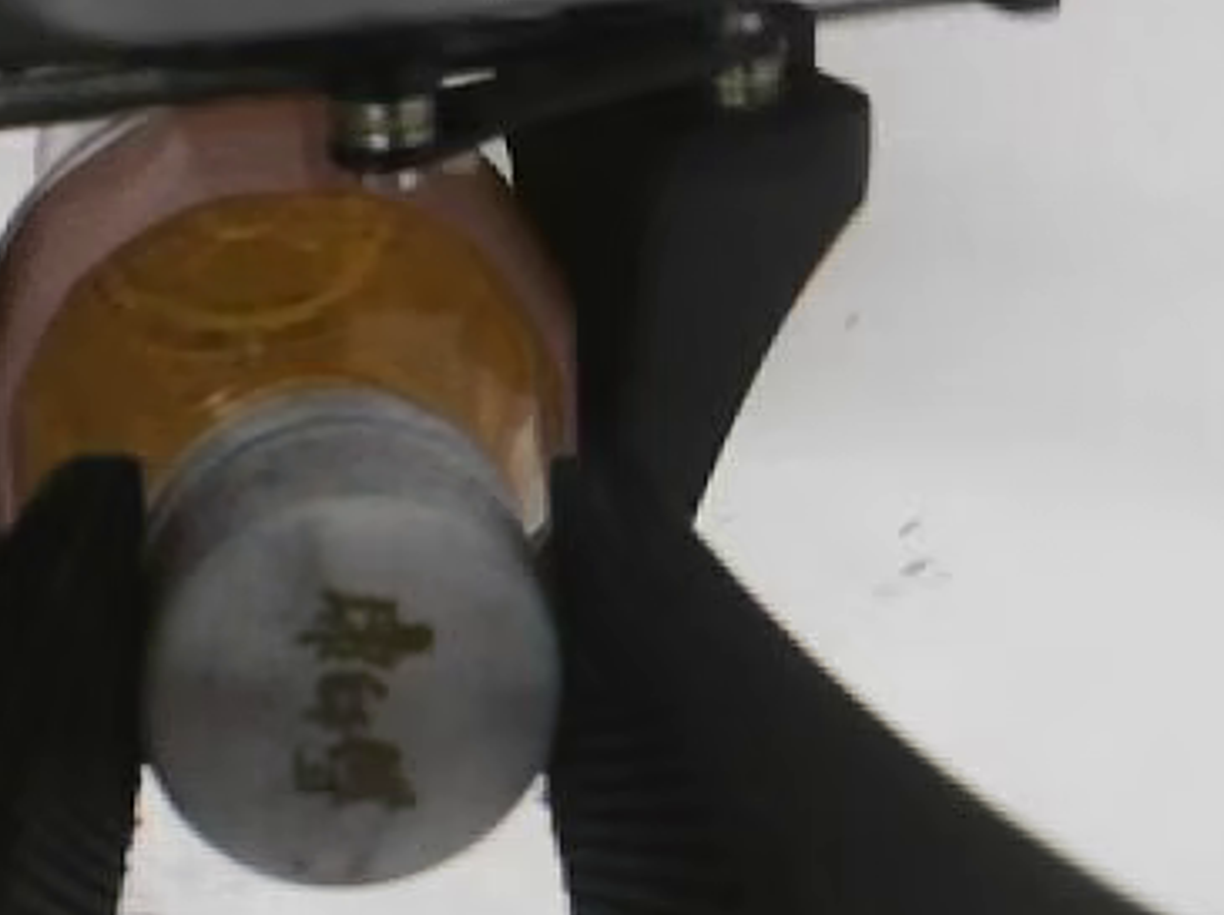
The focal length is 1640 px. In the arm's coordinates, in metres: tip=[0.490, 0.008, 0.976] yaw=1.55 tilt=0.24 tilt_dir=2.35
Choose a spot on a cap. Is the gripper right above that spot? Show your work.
Cap: pixel (353, 661)
Where the gripper would land: (354, 592)
Error right in the image ≈ -0.003 m
Error up in the image ≈ 0.003 m
Image right, in the arm's axes = (cos(yaw), sin(yaw)) = (cos(1.55), sin(1.55)) = (0.021, 1.000)
Image up, in the arm's axes = (-sin(yaw), cos(yaw)) = (-1.000, 0.021)
Move = error right × image right + error up × image up = -0.003 × (0.021, 1.000) + 0.003 × (-1.000, 0.021) = (-0.003, -0.003) m
Target = tip + move = (0.490, 0.008) + (-0.003, -0.003) = (0.487, 0.005) m
Distance to move = √((-0.003)² + (-0.003)²) = 0.004 m
Lined up (within 0.02 m)? 0.004 < 0.02, so yes
